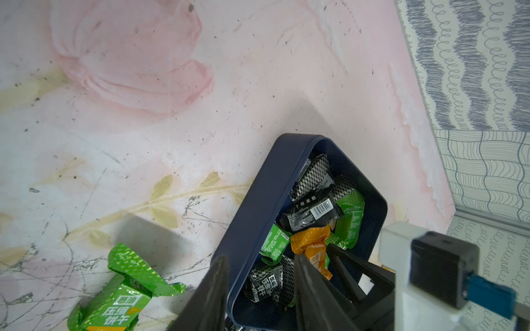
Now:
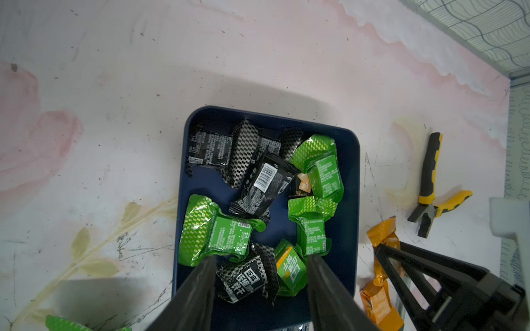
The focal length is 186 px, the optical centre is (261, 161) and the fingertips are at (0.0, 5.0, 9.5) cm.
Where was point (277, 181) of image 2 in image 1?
[328, 215]
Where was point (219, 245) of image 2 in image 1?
[262, 245]
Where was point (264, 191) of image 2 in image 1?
[316, 218]
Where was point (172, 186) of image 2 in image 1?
[248, 175]
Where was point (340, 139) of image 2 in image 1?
[370, 201]
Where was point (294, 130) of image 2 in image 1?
[349, 180]
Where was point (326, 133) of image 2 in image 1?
[364, 192]
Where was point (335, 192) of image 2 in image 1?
[351, 239]
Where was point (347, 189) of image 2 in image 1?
[359, 241]
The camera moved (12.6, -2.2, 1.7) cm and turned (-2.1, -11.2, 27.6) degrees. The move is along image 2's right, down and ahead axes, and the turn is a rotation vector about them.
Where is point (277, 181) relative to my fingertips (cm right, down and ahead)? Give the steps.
In image 1: (328, 215)
Lens distortion: small
Without the rotation = (328, 215) rotated by (2.1, 11.2, -27.6) degrees = (389, 163)
Shift in x = 389 - 277 = 112 px
Pixels from centre = 389 - 261 = 128 px
Depth = (focal length * move right - pixels from centre * move ahead) / shift = (186 * 12.6 - 128 * 1.7) / 112 = (2343.6 - 217.6) / 112 = 2126 / 112 = 19.0 cm
Right of the camera = (x - centre x) * depth / focal length = (277 - 261) * 19.0 / 186 = 1.6 cm
Down from the camera = (y - centre y) * depth / focal length = (181 - 161) * 19.0 / 186 = 2.0 cm
Offset = (right, down, depth) - fingertips = (1.6, 2.0, 19.0) - (0.0, 5.0, 9.5) = (1.6, -3.0, 9.5) cm
Between the fingers? no
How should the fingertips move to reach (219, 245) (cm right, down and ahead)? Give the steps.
In image 1: (262, 245)
Lens distortion: small
Without the rotation = (262, 245) rotated by (2.1, 11.2, -27.6) degrees = (336, 221)
Shift in x = 336 - 219 = 117 px
Pixels from centre = 336 - 261 = 75 px
Depth = (focal length * move right - pixels from centre * move ahead) / shift = (186 * 12.6 - 75 * 1.7) / 117 = (2343.6 - 127.5) / 117 = 2216.1 / 117 = 18.9 cm
Right of the camera ≈ -4.3 cm
Down from the camera ≈ 8.1 cm
Offset = (right, down, depth) - fingertips = (-4.3, 8.1, 18.9) - (0.0, 5.0, 9.5) = (-4.3, 3.1, 9.4) cm
Between the fingers? no
